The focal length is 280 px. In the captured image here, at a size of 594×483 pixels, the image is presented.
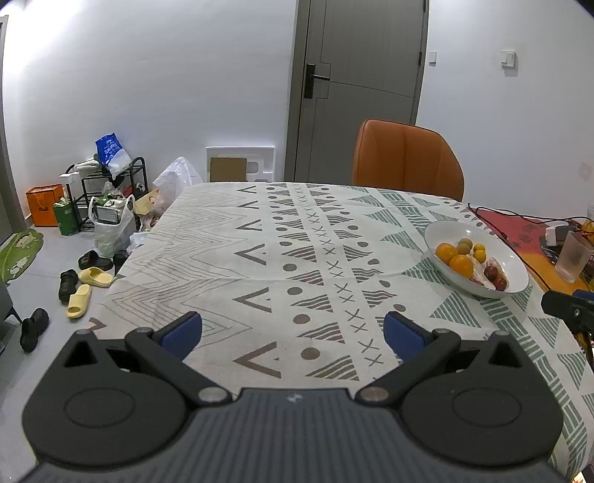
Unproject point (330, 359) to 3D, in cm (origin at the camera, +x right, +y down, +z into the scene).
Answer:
(3.5, 10.7, 25.0)

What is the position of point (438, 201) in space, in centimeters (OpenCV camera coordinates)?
(37.8, -12.2, 64.7)

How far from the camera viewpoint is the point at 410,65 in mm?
1444

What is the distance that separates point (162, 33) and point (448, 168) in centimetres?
179.1

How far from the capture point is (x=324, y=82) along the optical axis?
1507mm

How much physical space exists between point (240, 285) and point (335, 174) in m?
1.649

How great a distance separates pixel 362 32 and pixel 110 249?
6.923ft

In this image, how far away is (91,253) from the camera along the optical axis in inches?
53.92

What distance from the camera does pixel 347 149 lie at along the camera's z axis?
1755 millimetres

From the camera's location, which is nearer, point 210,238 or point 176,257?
point 176,257

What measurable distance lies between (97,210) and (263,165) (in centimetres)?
112.4

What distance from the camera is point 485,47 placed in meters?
0.835

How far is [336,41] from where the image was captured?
4.455ft

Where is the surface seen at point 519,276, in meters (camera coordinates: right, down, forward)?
(0.373, 0.047, 0.343)

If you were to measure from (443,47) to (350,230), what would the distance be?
5.320ft

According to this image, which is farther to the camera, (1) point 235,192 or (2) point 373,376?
(1) point 235,192

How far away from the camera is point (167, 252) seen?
1.202ft

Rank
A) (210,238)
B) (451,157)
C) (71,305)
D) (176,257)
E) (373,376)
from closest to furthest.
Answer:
(373,376) → (176,257) → (210,238) → (451,157) → (71,305)

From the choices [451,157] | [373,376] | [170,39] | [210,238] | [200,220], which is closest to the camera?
[373,376]

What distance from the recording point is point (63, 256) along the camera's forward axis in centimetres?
138.8

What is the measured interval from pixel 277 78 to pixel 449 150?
1141 mm

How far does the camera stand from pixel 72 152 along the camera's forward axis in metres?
1.503

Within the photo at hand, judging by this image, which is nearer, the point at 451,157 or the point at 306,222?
the point at 306,222
